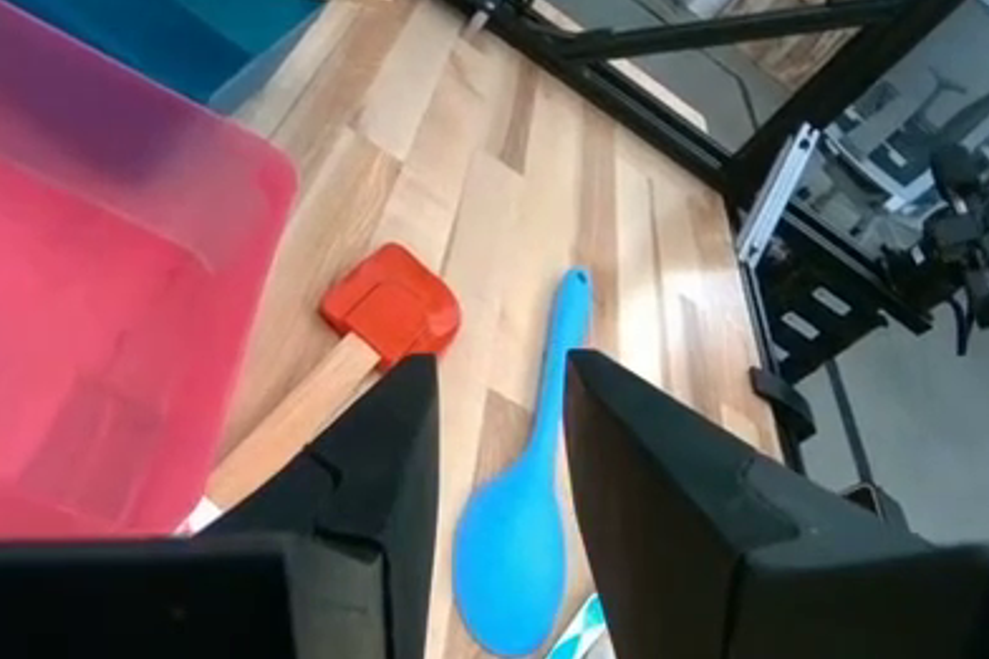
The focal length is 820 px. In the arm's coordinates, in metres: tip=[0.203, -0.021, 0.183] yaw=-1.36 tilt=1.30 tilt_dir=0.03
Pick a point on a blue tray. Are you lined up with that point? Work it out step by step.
Blue tray: pixel (104, 1)
Going straight down, the gripper lands: below the image
Gap right in the image: about -0.119 m
Gap up in the image: about 0.383 m
Image right, in the arm's axes = (cos(yaw), sin(yaw)) = (cos(-1.36), sin(-1.36)) = (0.209, -0.978)
Image up, in the arm's axes = (-sin(yaw), cos(yaw)) = (0.978, 0.209)
Move = gap right * image right + gap up * image up = -0.119 * (0.209, -0.978) + 0.383 * (0.978, 0.209) = (0.350, 0.196) m
New position = tip + move = (0.203, -0.021) + (0.350, 0.196) = (0.553, 0.175) m
Length of the move = sqrt(0.350^2 + 0.196^2) = 0.401 m
Lined up (within 0.02 m)? 0.401 >= 0.02, so no
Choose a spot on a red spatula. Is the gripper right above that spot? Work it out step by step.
Red spatula: pixel (389, 304)
Going straight down, the gripper lands: below the image
Gap right in the image: about 0.077 m
Gap up in the image: about 0.235 m
Image right, in the arm's axes = (cos(yaw), sin(yaw)) = (cos(-1.36), sin(-1.36)) = (0.209, -0.978)
Image up, in the arm's axes = (-sin(yaw), cos(yaw)) = (0.978, 0.209)
Move = gap right * image right + gap up * image up = 0.077 * (0.209, -0.978) + 0.235 * (0.978, 0.209) = (0.246, -0.026) m
New position = tip + move = (0.203, -0.021) + (0.246, -0.026) = (0.449, -0.047) m
Length of the move = sqrt(0.246^2 + (-0.026)^2) = 0.247 m
Lined up (within 0.02 m)? 0.247 >= 0.02, so no
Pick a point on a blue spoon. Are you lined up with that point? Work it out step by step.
Blue spoon: pixel (513, 518)
Going straight down, the gripper lands: below the image
Gap right in the image: about 0.152 m
Gap up in the image: about 0.141 m
Image right, in the arm's axes = (cos(yaw), sin(yaw)) = (cos(-1.36), sin(-1.36)) = (0.209, -0.978)
Image up, in the arm's axes = (-sin(yaw), cos(yaw)) = (0.978, 0.209)
Move = gap right * image right + gap up * image up = 0.152 * (0.209, -0.978) + 0.141 * (0.978, 0.209) = (0.170, -0.119) m
New position = tip + move = (0.203, -0.021) + (0.170, -0.119) = (0.373, -0.140) m
Length of the move = sqrt(0.170^2 + (-0.119)^2) = 0.208 m
Lined up (within 0.02 m)? 0.208 >= 0.02, so no
